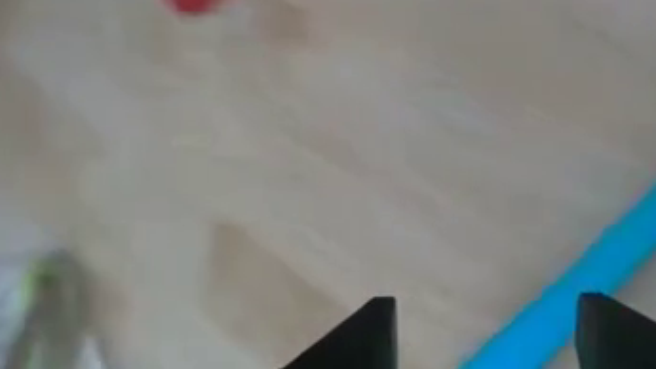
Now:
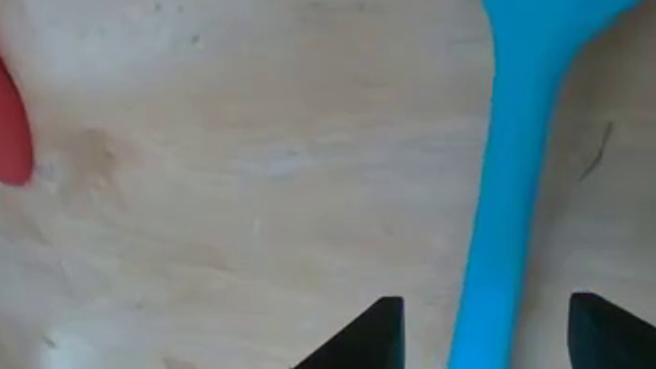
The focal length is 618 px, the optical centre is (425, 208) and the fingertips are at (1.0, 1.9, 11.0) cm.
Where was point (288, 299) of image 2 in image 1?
[387, 220]
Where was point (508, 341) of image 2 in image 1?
[569, 332]
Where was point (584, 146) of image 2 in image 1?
out of view
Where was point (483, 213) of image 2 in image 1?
[615, 234]
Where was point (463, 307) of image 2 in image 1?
[548, 293]
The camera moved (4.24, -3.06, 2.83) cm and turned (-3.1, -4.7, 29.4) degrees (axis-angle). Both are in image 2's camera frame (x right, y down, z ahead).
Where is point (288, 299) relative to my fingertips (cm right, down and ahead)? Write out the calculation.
Match in image 1: (387, 220)
Lens distortion: small
Corrected for the turn = (387, 220) rotated by (3.1, 4.7, -29.4) degrees = (438, 192)
Parallax in x = 438 - 288 = 150 px
Pixels from centre = 438 - 425 = 13 px
Depth = (focal length * move right - pixels from centre * move ahead) / parallax = (618 * 4.24 - 13 * 2.83) / 150 = (2620.32 - 36.79) / 150 = 2583.53 / 150 = 17.2 cm
Right of the camera = (x - centre x) * depth / focal length = (288 - 425) * 17.2 / 618 = -3.8 cm
Down from the camera = (y - centre y) * depth / focal length = (299 - 208) * 17.2 / 618 = 2.5 cm
Offset = (right, down, depth) - fingertips = (-3.8, 2.5, 17.2) - (1.0, 1.9, 11.0) = (-4.8, 0.6, 6.2) cm
If I closed now, would that point be between the fingertips? no
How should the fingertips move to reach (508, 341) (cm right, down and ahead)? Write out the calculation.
Match in image 1: (569, 332)
Lens distortion: small
Corrected for the turn = (569, 332) rotated by (3.1, 4.7, -29.4) degrees = (656, 201)
Parallax in x = 656 - 508 = 148 px
Pixels from centre = 656 - 425 = 231 px
Depth = (focal length * move right - pixels from centre * move ahead) / parallax = (618 * 4.24 - 231 * 2.83) / 148 = (2620.32 - 653.73) / 148 = 1966.59 / 148 = 13.3 cm
Right of the camera = (x - centre x) * depth / focal length = (508 - 425) * 13.3 / 618 = 1.8 cm
Down from the camera = (y - centre y) * depth / focal length = (341 - 208) * 13.3 / 618 = 2.9 cm
Offset = (right, down, depth) - fingertips = (1.8, 2.9, 13.3) - (1.0, 1.9, 11.0) = (0.8, 1.0, 2.3) cm
If I closed now, would that point be between the fingertips? no
